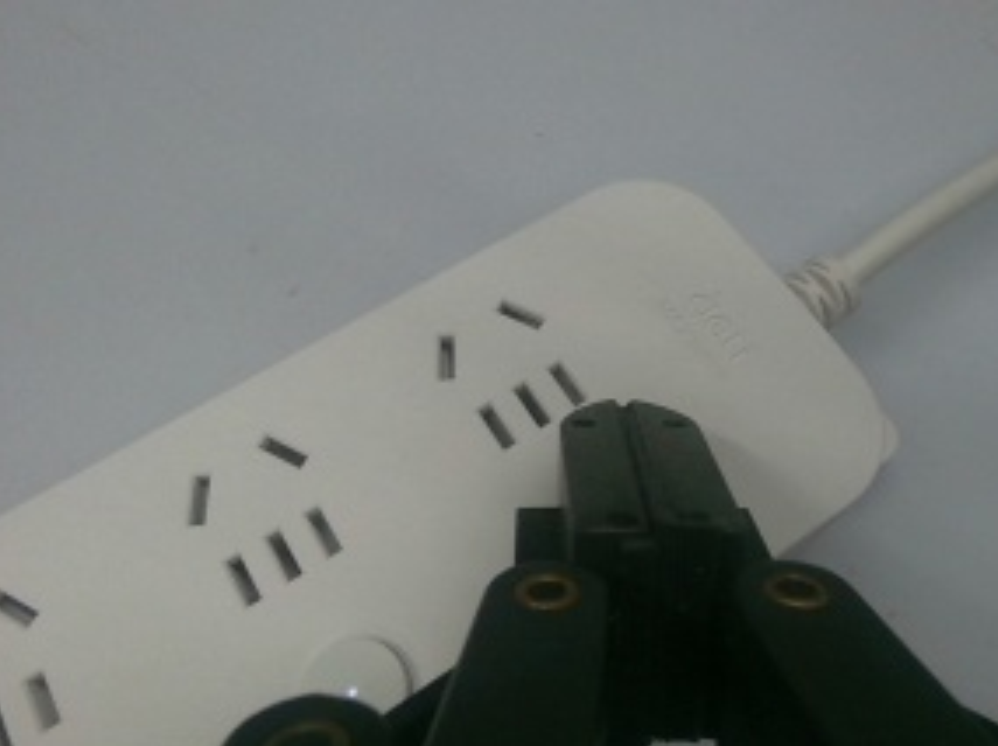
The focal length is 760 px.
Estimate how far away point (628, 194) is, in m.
0.130
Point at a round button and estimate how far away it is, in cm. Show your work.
Pixel: (362, 670)
Edge pixels: (316, 658), (411, 682)
Size in the image = √((411 − 316)² + (682 − 658)²) = 98 px
Real size ≈ 1.3 cm
Distance from the camera = focal length × real size / size in the image = 760 × 1.3 / 98 = 10.1 cm
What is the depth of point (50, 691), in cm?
10.1
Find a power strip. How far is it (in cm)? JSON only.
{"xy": [253, 569], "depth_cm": 10.7}
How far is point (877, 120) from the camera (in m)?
0.177
